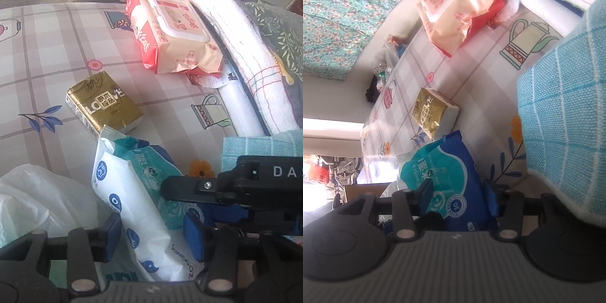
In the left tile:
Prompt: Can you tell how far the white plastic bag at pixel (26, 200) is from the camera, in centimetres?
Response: 11 centimetres from the camera.

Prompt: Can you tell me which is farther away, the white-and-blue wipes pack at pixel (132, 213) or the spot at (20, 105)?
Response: The spot at (20, 105), by depth.

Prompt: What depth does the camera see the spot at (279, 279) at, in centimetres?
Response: About 6 centimetres.

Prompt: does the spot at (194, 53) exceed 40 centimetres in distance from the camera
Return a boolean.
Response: False

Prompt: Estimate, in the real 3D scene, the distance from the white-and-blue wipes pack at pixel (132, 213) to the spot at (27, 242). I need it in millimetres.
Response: Roughly 58 millimetres.

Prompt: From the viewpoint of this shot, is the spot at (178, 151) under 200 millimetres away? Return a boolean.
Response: False

